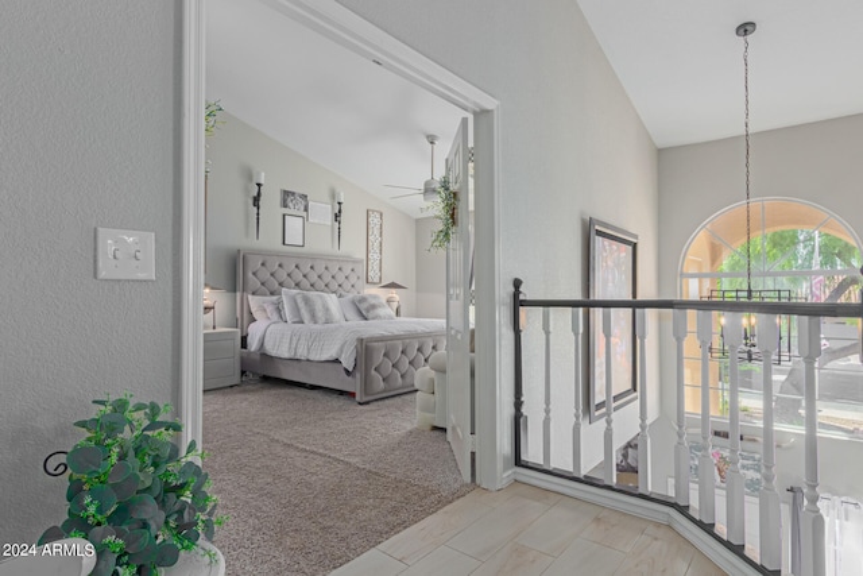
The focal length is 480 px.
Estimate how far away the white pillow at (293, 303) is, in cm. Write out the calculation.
Endpoints: (291, 289), (292, 323)
Physical size ≈ 38.8 cm
Size in the image = √((292 − 291)² + (323 − 289)²) = 34 px
Depth = focal length × physical size / size in the image = 480 × 38.8 / 34 = 547.8 cm
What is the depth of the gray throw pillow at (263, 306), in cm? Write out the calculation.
Endpoints: (249, 308), (280, 308)
Physical size ≈ 36.4 cm
Size in the image = 280 − 249 = 31 px
Depth = focal length × physical size / size in the image = 480 × 36.4 / 31 = 563.6 cm
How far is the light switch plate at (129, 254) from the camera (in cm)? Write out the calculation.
Endpoints: (94, 254), (155, 254)
Physical size ≈ 14.6 cm
Size in the image = 155 − 94 = 61 px
Depth = focal length × physical size / size in the image = 480 × 14.6 / 61 = 114.9 cm
